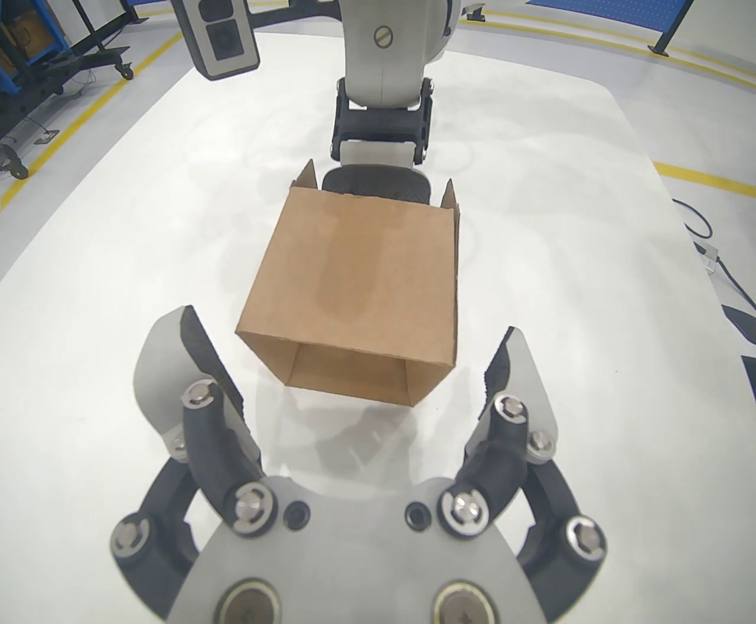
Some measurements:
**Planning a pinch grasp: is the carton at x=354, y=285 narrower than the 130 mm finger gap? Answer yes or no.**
Yes.

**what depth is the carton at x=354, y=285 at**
11.5 cm.

